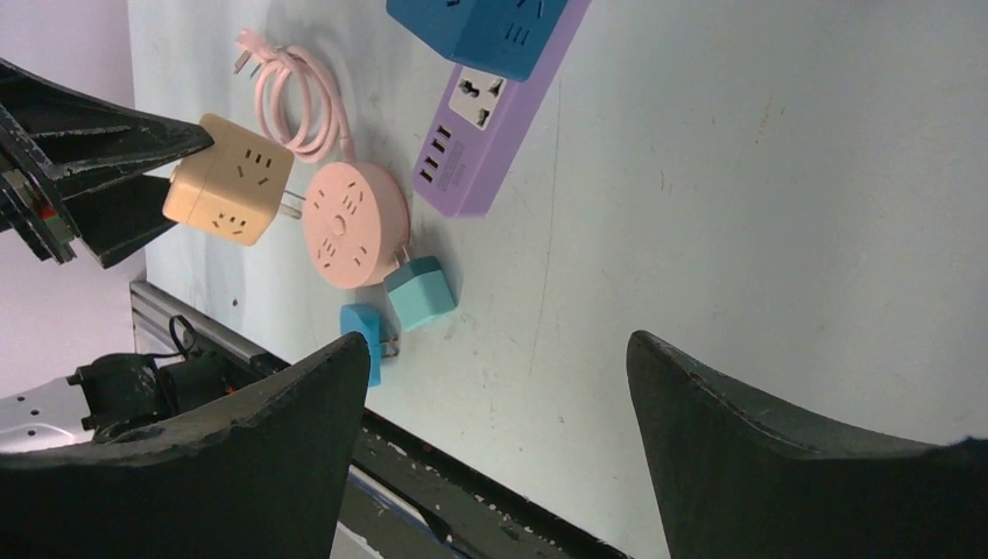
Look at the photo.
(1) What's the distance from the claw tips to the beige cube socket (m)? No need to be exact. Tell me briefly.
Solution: The gap is 0.23 metres.
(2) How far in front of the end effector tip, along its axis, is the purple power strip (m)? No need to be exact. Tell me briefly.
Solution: 0.18 metres more.
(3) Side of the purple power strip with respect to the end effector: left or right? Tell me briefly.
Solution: Left!
